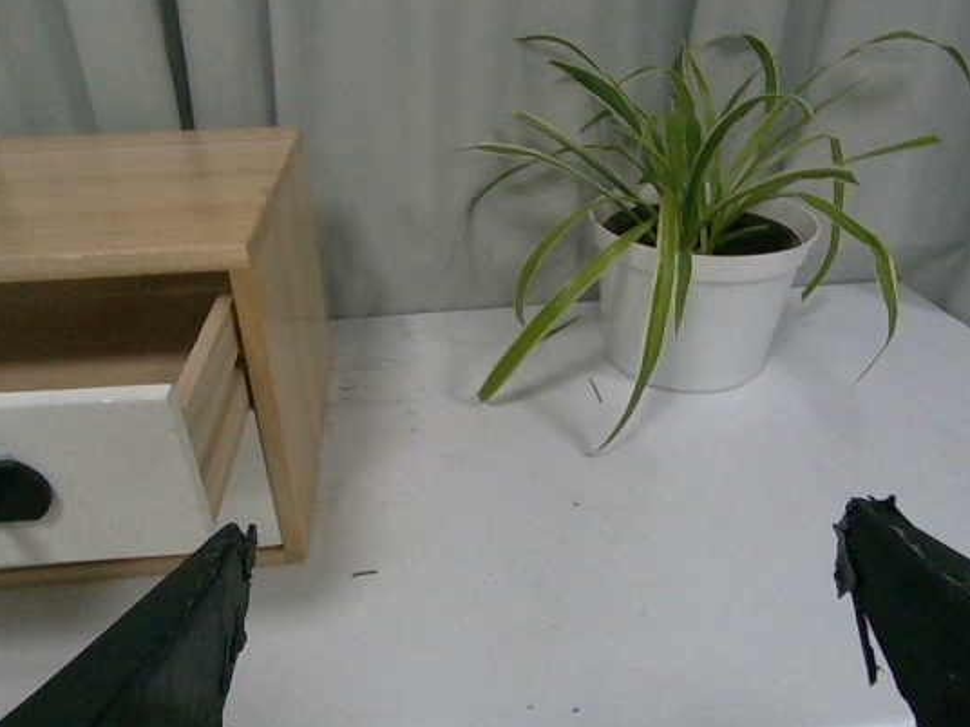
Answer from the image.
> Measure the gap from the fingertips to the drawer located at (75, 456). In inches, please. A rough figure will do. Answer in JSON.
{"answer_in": 9}
